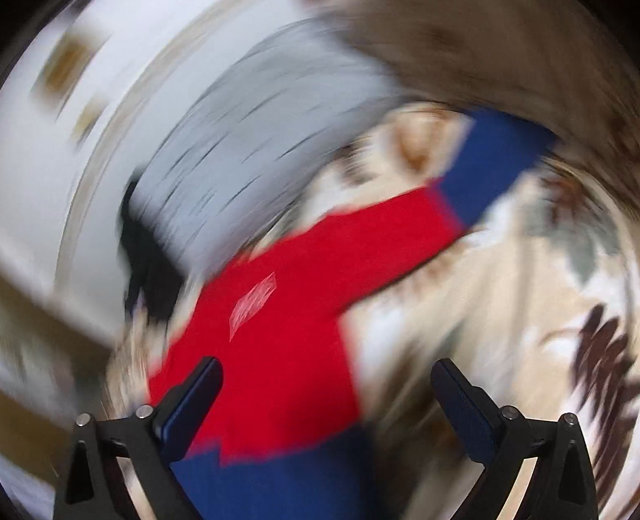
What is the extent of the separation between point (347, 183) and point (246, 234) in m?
0.202

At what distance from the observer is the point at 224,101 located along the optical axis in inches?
16.49

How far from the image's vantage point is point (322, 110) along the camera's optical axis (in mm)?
385

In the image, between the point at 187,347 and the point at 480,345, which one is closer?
the point at 480,345

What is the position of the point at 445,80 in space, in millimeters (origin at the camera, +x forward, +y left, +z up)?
(308, -205, 307)

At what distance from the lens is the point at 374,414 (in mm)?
165

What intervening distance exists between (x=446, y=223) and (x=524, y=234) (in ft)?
0.248

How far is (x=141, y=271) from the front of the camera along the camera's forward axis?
59.2cm

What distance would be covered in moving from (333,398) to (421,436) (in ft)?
0.283

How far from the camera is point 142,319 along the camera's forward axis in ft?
2.090

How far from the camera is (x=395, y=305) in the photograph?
0.221 meters

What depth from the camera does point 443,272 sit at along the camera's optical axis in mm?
205

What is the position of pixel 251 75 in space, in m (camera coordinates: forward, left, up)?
(0.404, 0.141, 0.382)

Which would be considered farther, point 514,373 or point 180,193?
point 180,193

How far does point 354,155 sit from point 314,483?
436 millimetres

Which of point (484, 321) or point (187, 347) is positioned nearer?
point (484, 321)

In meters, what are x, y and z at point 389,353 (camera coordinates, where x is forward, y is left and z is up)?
(0.194, -0.058, -0.077)

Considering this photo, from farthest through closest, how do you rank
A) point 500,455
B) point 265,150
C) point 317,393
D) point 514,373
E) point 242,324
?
point 265,150
point 242,324
point 317,393
point 514,373
point 500,455

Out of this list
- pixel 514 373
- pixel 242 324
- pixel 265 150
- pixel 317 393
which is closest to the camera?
pixel 514 373

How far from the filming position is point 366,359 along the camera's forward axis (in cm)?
20.2

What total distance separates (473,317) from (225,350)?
1.058 ft

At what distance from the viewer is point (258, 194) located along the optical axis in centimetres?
41.7

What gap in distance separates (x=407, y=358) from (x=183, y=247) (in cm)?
45.5
